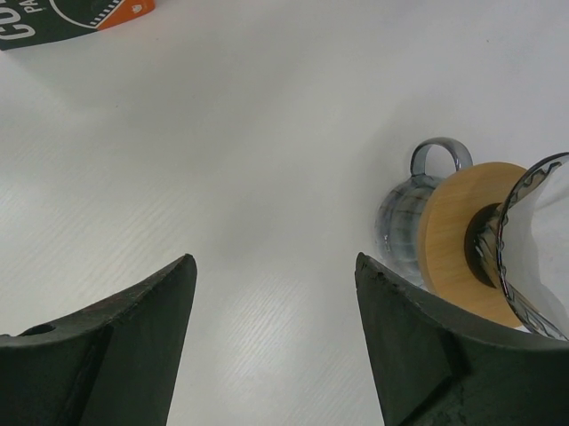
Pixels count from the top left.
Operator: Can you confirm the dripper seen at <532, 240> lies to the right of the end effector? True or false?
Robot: true
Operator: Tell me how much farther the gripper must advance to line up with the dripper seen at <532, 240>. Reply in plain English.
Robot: In the pointing direction, the distance still to close between the jaws and the dripper seen at <532, 240> is 18 mm.
